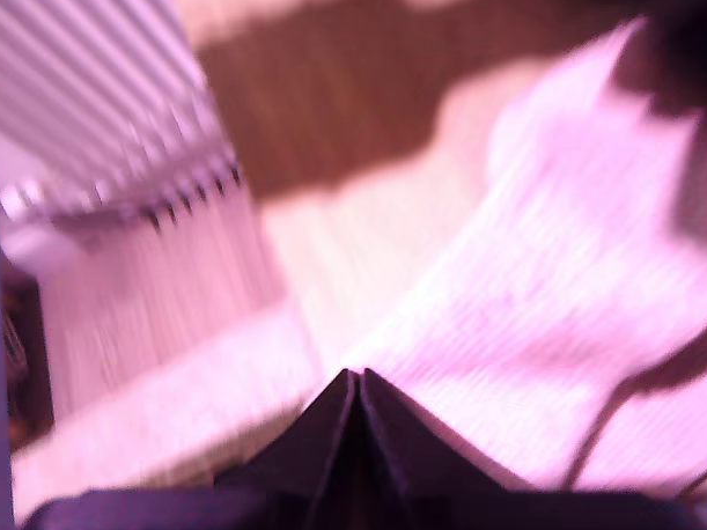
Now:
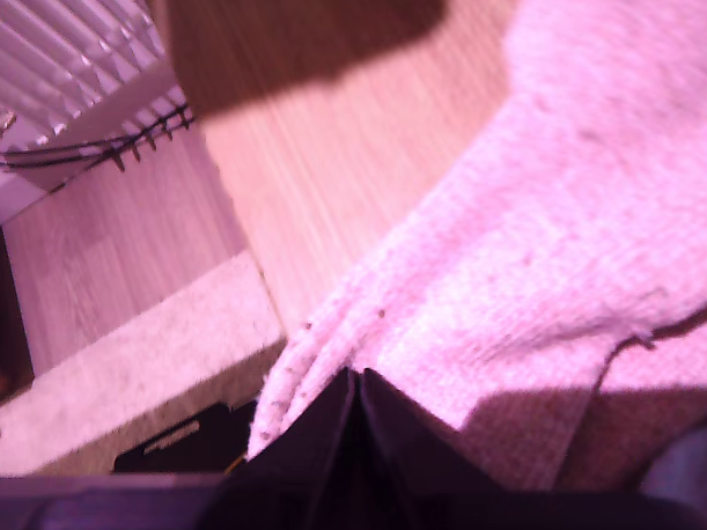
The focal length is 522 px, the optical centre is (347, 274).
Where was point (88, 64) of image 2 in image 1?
[136, 133]
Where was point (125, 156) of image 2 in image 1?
[162, 219]
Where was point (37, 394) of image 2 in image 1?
[56, 441]
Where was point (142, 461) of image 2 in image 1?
hidden
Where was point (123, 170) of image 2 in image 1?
[158, 231]
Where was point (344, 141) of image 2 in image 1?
[379, 224]
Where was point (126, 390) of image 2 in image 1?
[144, 445]
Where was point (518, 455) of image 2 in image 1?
moved
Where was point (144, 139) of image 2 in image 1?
[181, 204]
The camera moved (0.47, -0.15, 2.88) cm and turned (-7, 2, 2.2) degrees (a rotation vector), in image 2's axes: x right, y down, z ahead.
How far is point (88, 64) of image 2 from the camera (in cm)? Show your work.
Match in image 1: (136, 133)
Lens distortion: small
Without the rotation = (136, 133) rotated by (7, -2, -2.2) degrees = (98, 68)
Shift in x = 98 - 88 = 10 px
Pixels from centre = 98 - 347 = -249 px
Depth = (focal length * move right - pixels from centre * move ahead) / shift = (522 * 0.47 - (-249) * 2.88) / 10 = (245.34 - (-717.12)) / 10 = 962.46 / 10 = 96.2 cm
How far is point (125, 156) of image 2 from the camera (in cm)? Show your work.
Match in image 1: (162, 219)
Lens distortion: small
Without the rotation = (162, 219) rotated by (7, -2, -2.2) degrees = (134, 160)
Shift in x = 134 - 125 = 9 px, too small to triangulate
Depth by eye ≈ 121.0 cm
